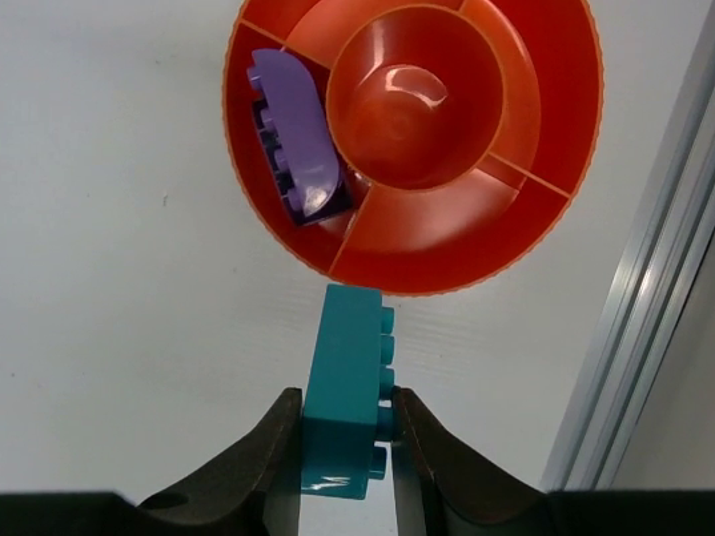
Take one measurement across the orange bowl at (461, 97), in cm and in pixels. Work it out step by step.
True size: about 14.5 cm
Edges: (229, 144), (594, 144)
Size in pixels = 594 - 229 = 365 px
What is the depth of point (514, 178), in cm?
23.8
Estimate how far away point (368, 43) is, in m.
0.189
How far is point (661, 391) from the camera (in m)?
0.356
